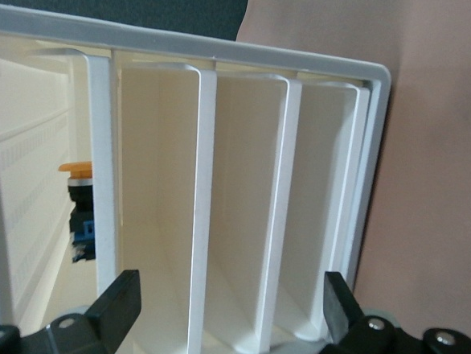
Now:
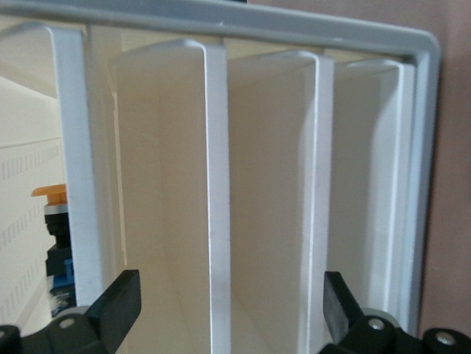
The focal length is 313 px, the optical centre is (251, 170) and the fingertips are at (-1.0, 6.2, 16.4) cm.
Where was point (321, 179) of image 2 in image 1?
[284, 175]
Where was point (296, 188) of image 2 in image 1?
[266, 179]
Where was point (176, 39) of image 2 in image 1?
[178, 62]
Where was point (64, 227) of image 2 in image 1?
[84, 197]
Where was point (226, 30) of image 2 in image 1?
[218, 60]
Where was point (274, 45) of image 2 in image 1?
[256, 67]
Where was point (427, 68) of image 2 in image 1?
[379, 94]
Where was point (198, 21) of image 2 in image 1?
[197, 54]
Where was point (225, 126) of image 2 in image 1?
[212, 133]
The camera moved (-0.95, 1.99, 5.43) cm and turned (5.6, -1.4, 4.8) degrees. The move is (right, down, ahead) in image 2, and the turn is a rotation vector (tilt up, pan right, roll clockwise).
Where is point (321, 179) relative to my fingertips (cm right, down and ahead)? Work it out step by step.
Match in image 1: (284, 175)
Lens distortion: small
With the camera's turn undone = (284, 175) rotated by (-5.6, 1.4, -4.8) degrees = (294, 203)
Shift in x = 294 - 321 = -27 px
Pixels from centre = 294 - 251 = 43 px
Depth = (focal length * move right - pixels from centre * move ahead) / shift = (313 * (-0.95) - 43 * 5.43) / (-27) = (-297.35 - 233.49) / (-27) = -530.84 / (-27) = 19.7 cm
Right of the camera = (x - centre x) * depth / focal length = (321 - 251) * 19.7 / 313 = 4.4 cm
Down from the camera = (y - centre y) * depth / focal length = (179 - 170) * 19.7 / 313 = 0.6 cm
Offset = (right, down, depth) - fingertips = (4.4, 0.6, 19.7) - (-1.0, 6.2, 16.4) = (5.4, -5.6, 3.3) cm
Would closing now pinch that exact spot? no
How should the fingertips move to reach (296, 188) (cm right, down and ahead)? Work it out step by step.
Match in image 1: (266, 179)
Lens distortion: small
With the camera's turn undone = (266, 179) rotated by (-5.6, 1.4, -4.8) degrees = (276, 208)
Shift in x = 276 - 296 = -20 px
Pixels from centre = 276 - 251 = 25 px
Depth = (focal length * move right - pixels from centre * move ahead) / shift = (313 * (-0.95) - 25 * 5.43) / (-20) = (-297.35 - 135.75) / (-20) = -433.1 / (-20) = 21.7 cm
Right of the camera = (x - centre x) * depth / focal length = (296 - 251) * 21.7 / 313 = 3.1 cm
Down from the camera = (y - centre y) * depth / focal length = (188 - 170) * 21.7 / 313 = 1.2 cm
Offset = (right, down, depth) - fingertips = (3.1, 1.2, 21.7) - (-1.0, 6.2, 16.4) = (4.1, -5.0, 5.3) cm
Would closing now pinch that exact spot? no
